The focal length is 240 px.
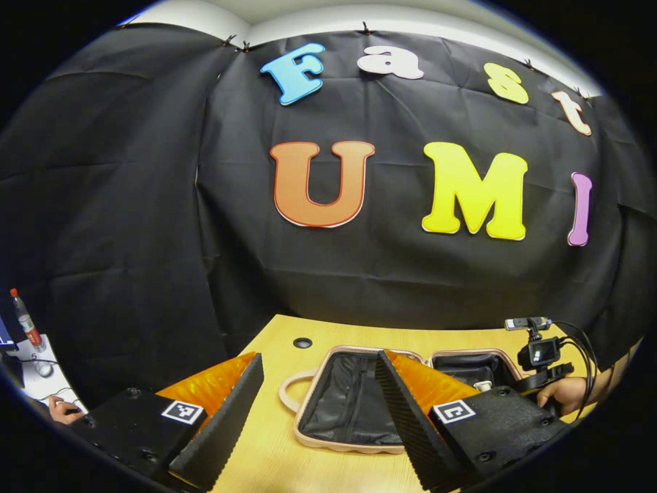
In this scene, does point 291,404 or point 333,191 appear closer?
point 291,404

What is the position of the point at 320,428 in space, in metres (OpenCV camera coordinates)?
(-0.011, 0.314, 0.249)

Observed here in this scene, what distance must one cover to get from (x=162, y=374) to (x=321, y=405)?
2.027 feet

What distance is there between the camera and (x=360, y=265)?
628 millimetres

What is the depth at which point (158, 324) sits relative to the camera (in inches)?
20.99

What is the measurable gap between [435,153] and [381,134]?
0.524 feet

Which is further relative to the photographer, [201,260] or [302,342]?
[201,260]

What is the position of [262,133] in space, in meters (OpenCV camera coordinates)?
(-0.206, -0.410, 0.636)

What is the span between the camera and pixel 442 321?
60.7 centimetres

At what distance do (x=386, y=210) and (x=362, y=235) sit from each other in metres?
0.099

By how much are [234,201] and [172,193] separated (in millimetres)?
205

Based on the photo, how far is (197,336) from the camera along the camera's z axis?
64.3 cm

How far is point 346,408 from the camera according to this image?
0.297 meters

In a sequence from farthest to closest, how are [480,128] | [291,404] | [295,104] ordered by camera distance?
[295,104]
[480,128]
[291,404]

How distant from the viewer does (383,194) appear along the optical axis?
0.591 metres

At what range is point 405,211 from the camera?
0.582 meters

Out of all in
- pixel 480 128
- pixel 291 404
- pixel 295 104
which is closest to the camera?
pixel 291 404

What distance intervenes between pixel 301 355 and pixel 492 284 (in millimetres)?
572

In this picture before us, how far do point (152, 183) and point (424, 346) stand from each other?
0.913 meters

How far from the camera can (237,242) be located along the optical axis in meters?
0.681

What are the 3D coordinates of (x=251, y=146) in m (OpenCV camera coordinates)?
(-0.237, -0.356, 0.635)

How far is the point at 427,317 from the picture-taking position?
0.614 meters
